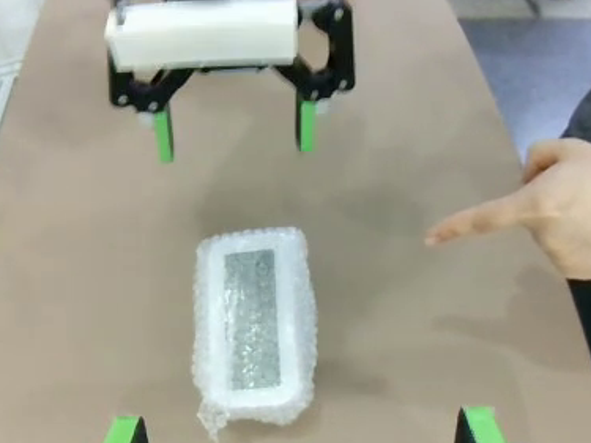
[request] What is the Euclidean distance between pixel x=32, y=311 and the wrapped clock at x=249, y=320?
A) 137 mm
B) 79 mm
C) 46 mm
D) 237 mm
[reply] D)
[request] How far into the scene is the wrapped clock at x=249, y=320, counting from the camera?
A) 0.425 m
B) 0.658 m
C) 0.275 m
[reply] A)
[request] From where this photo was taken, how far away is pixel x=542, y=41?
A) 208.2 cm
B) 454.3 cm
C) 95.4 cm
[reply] A)
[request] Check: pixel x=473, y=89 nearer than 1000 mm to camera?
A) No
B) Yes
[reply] B)
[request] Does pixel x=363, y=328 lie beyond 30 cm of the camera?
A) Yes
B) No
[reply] A)
